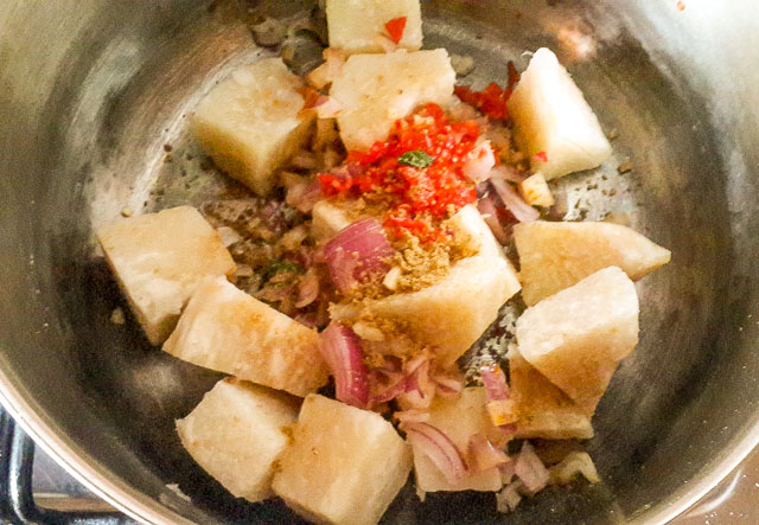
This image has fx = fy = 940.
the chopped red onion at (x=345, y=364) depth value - 25.3 centimetres.
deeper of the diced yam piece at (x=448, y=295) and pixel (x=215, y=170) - Pixel (x=215, y=170).
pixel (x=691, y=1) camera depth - 30.2 centimetres.
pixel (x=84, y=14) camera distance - 28.5 centimetres.
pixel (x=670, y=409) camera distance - 27.5 centimetres.
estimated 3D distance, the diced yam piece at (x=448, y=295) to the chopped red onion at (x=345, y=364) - 3.3 centimetres.
